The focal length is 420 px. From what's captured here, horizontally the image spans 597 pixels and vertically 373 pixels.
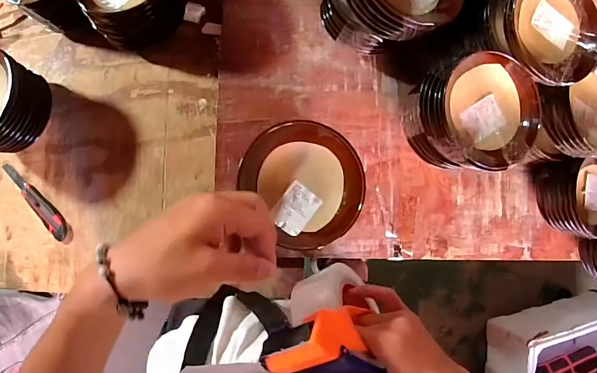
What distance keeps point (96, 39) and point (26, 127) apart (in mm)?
245

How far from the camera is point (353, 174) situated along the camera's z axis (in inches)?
21.76

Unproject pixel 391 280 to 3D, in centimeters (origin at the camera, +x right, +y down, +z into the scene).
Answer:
(37.7, 37.0, 162.7)

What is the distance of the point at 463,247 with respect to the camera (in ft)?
2.585

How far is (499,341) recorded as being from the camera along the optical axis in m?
1.248

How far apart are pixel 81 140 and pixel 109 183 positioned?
111 millimetres

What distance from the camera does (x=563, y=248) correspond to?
823mm

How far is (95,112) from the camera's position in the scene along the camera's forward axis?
2.477ft

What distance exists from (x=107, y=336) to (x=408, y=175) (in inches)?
24.43

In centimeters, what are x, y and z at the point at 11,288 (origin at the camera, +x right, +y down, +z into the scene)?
(-58.7, 19.4, 69.2)

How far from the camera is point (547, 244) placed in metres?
0.816

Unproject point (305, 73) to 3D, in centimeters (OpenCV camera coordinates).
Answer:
(1.4, -21.0, 76.3)

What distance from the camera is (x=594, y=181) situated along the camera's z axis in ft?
2.238

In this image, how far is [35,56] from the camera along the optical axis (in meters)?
0.760

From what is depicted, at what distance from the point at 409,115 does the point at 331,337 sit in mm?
482

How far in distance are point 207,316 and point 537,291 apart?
1.622 m

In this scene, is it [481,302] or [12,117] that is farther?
[481,302]

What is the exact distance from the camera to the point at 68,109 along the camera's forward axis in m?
0.753

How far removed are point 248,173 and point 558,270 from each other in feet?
6.105
